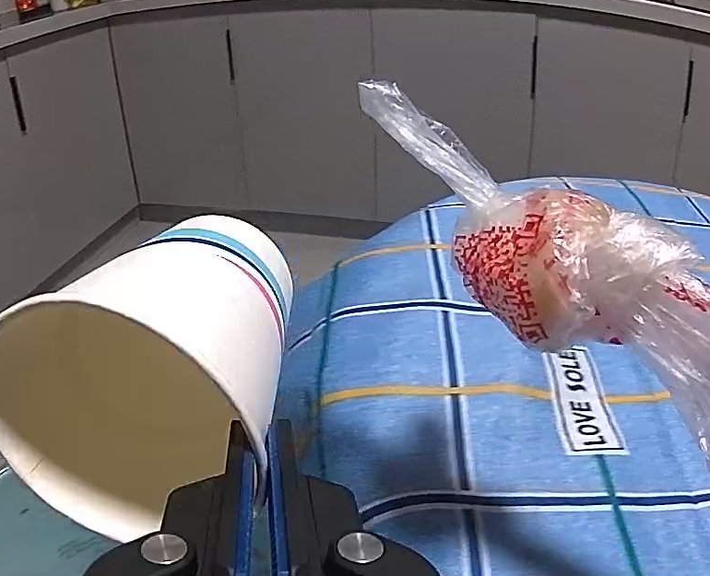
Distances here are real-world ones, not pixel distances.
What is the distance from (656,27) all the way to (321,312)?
4.325ft

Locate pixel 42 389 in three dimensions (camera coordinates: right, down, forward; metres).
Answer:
(-0.076, 0.025, 0.123)

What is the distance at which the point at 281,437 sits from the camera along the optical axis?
0.11 meters

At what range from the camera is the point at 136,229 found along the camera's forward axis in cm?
182.0

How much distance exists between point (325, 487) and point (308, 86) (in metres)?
1.54

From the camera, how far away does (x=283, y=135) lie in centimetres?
160.9

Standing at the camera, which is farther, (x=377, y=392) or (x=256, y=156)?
(x=256, y=156)

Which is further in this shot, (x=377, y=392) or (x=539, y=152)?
(x=539, y=152)

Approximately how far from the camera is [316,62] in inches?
57.68

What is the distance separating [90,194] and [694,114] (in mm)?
1758

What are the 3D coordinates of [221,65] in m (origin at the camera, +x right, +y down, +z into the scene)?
(-0.367, -0.646, 1.526)

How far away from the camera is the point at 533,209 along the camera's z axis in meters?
0.17

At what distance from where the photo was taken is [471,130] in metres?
1.47

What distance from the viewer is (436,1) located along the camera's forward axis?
1.31m

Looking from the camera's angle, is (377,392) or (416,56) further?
(416,56)

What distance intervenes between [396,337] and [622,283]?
0.21 metres

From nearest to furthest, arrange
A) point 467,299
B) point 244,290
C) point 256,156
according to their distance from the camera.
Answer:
point 244,290 < point 467,299 < point 256,156

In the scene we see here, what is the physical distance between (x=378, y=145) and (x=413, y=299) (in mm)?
1245

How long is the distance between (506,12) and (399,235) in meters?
1.10

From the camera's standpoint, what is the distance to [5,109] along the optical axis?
1.18 m

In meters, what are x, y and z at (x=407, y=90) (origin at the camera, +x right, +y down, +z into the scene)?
(0.151, -0.523, 1.457)

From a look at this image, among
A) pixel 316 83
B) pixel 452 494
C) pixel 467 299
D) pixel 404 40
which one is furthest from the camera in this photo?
pixel 316 83

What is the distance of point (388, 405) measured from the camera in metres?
0.30
